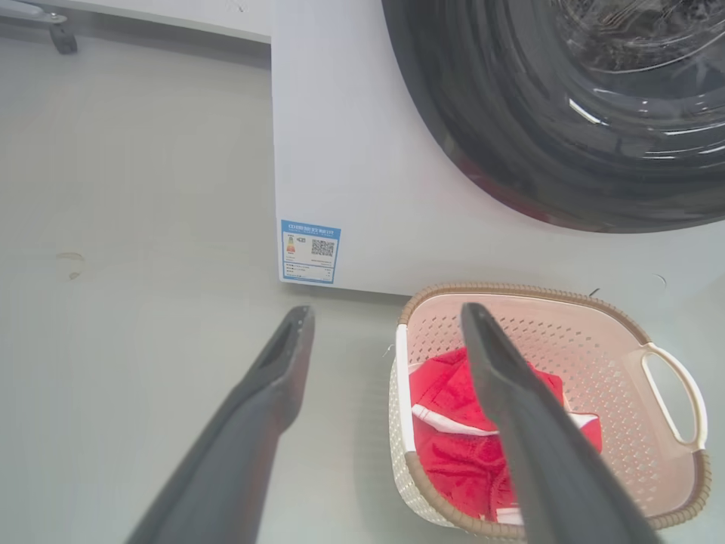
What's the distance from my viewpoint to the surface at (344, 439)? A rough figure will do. Approximately 42 cm.
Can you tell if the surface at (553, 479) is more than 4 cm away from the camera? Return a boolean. True
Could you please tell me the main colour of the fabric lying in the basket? Bright red
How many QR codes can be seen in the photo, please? There is one QR code.
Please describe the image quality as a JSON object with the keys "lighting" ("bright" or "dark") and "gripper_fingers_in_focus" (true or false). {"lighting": "bright", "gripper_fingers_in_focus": false}
